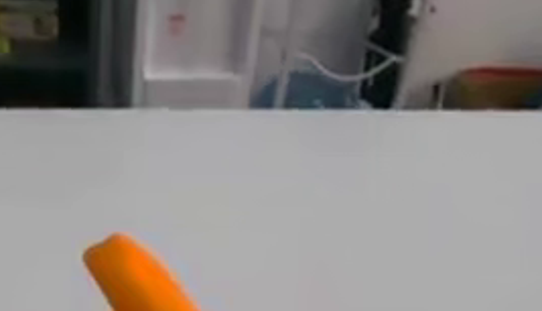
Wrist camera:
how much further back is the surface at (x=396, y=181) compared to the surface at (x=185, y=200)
Roughly 7.5 centimetres

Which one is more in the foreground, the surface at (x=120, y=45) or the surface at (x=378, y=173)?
The surface at (x=378, y=173)

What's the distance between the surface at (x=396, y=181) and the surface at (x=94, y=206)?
Roughly 23.7 centimetres

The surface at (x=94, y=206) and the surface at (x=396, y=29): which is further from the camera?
The surface at (x=396, y=29)

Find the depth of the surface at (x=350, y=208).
Roughly 49.3 centimetres

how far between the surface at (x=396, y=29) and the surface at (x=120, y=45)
Roughly 78.2 centimetres

